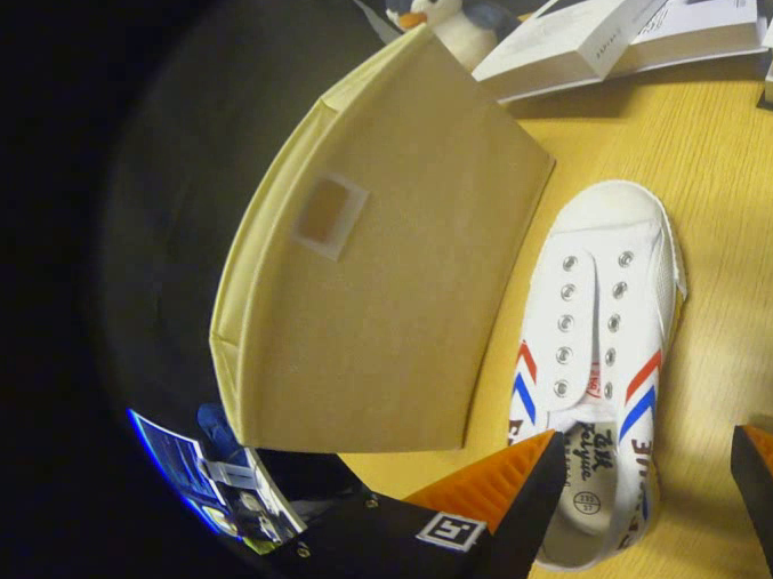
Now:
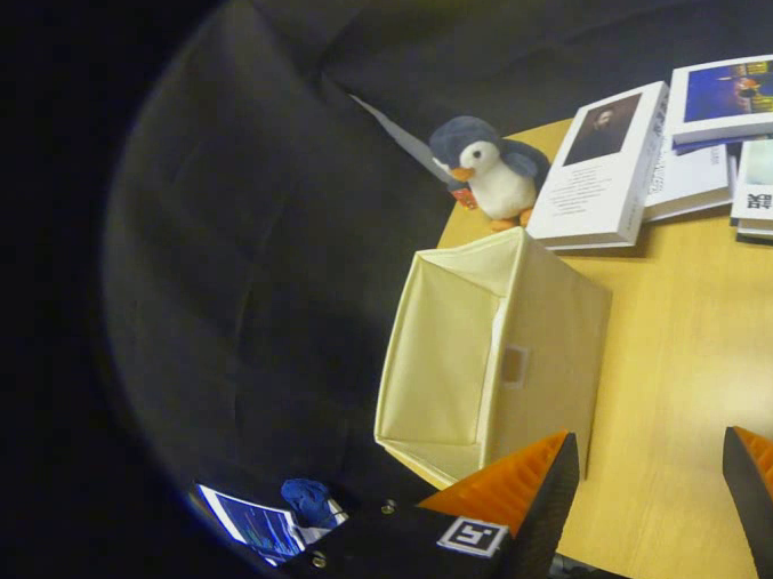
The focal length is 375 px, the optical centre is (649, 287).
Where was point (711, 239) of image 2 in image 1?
[720, 103]
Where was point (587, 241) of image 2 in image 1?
[540, 82]
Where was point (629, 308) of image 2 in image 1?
[576, 182]
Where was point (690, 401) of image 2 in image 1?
hidden
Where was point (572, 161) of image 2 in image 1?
[549, 12]
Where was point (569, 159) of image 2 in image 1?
[546, 12]
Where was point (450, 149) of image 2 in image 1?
out of view
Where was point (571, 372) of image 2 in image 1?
[451, 262]
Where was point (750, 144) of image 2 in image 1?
out of view
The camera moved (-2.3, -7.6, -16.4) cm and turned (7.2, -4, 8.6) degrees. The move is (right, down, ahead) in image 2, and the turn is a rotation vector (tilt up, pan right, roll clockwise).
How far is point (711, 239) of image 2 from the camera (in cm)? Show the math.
Same point in image 1: (720, 103)
Lens distortion: too large to triangulate
Depth by eye: about 43.7 cm
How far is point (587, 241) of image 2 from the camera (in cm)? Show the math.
Same point in image 1: (540, 82)
Lens distortion: too large to triangulate
Depth by eye: about 42.6 cm
